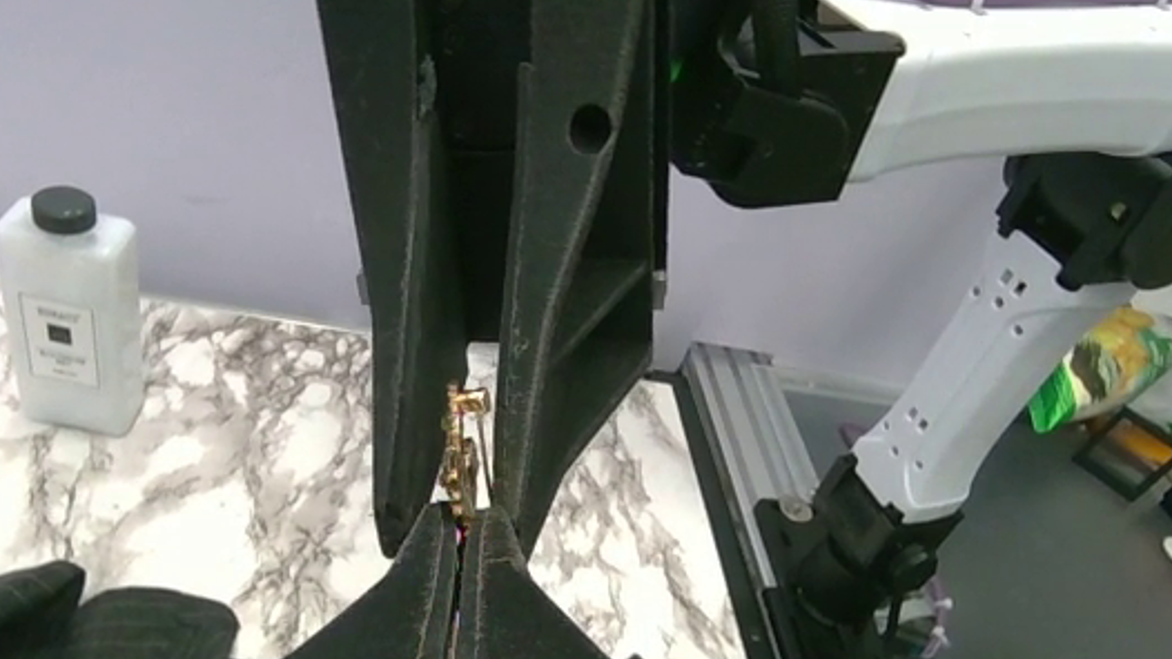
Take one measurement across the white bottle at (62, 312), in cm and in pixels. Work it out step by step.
Actual size ≈ 8.0 cm
Opposite edges: (7, 316), (138, 308)
Size in pixels = sqrt((138 - 7)^2 + (316 - 308)^2) = 131 px
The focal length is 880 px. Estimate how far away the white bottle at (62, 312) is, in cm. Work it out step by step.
Depth = focal length * actual size / size in pixels = 880 * 8.0 / 131 = 53.7 cm
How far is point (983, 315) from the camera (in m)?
0.48
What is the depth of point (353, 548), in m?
0.62
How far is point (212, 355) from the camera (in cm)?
72.2
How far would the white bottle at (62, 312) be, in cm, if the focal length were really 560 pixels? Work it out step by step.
Depth = focal length * actual size / size in pixels = 560 * 8.0 / 131 = 34.2 cm
